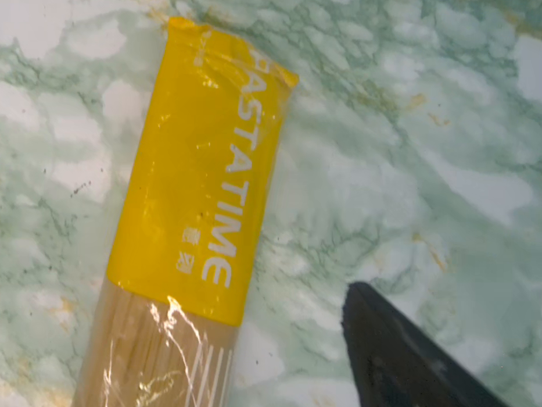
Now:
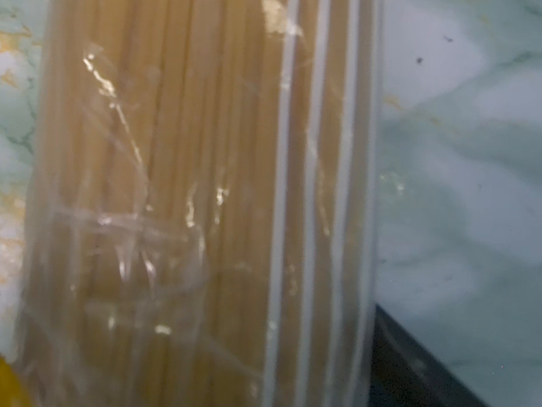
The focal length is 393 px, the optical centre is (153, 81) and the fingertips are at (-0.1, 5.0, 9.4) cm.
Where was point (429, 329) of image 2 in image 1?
out of view
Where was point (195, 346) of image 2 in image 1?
out of view
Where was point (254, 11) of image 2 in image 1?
[181, 362]
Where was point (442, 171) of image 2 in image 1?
out of view
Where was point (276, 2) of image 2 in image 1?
[190, 358]
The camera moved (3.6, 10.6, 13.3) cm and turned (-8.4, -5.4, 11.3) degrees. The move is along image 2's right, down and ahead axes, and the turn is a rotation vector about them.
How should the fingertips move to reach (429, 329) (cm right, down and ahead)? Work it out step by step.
In image 1: out of view, so can't triangulate
Depth ≈ 9.5 cm
Right of the camera ≈ 6.7 cm
Down from the camera ≈ 5.7 cm
From the fingertips = (right, down, depth) - fingertips = (6.7, 5.7, 9.5) - (-0.1, 5.0, 9.4) = (6.8, 0.7, 0.1) cm
Would closing now pinch that exact spot? no
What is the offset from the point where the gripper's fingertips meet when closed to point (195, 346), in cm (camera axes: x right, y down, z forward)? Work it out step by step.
In image 1: out of view, so can't triangulate
Depth ≈ 6.8 cm
Right of the camera ≈ 0.7 cm
Down from the camera ≈ 4.4 cm
From the fingertips = (right, down, depth) - fingertips = (0.7, 4.4, 6.8) - (-0.1, 5.0, 9.4) = (0.8, -0.6, -2.6) cm
Would closing now pinch that exact spot? maybe
